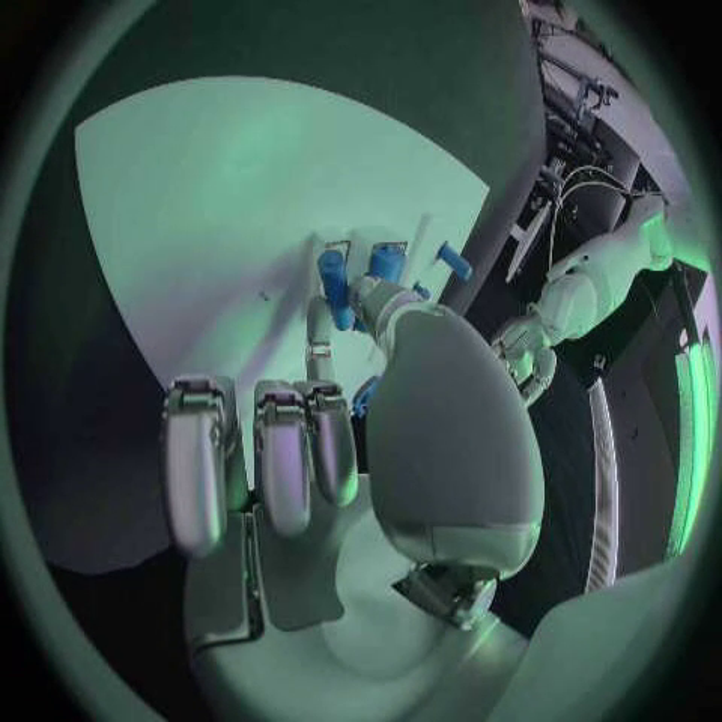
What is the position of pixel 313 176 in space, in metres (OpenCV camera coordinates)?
(-0.024, -0.082, 0.094)

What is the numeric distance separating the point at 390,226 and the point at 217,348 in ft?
0.499

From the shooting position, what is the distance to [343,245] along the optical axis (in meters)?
0.123

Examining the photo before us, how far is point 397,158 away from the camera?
0.383 ft

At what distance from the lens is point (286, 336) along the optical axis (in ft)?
0.510

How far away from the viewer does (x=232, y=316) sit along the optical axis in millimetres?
112

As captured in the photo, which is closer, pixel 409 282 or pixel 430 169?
pixel 430 169

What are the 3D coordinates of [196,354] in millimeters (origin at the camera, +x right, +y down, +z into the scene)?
(-103, -3, 105)

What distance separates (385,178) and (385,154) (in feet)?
0.048

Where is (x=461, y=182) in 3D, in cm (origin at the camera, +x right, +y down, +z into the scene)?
(11.7, -15.9, 17.7)

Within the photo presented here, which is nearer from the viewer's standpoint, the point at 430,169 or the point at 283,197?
the point at 283,197

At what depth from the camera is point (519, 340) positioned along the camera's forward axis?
319mm

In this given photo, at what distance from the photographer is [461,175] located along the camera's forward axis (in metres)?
0.169

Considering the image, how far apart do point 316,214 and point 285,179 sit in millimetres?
28

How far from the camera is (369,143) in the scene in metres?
0.099

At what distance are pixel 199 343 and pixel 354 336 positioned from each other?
155mm

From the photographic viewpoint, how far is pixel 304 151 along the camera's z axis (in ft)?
0.268

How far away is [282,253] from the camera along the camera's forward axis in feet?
0.365

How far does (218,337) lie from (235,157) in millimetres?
86

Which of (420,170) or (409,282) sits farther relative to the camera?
(409,282)

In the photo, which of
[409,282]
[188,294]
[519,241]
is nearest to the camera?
[188,294]

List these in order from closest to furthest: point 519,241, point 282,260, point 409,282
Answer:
point 282,260, point 409,282, point 519,241

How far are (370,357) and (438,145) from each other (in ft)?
0.733
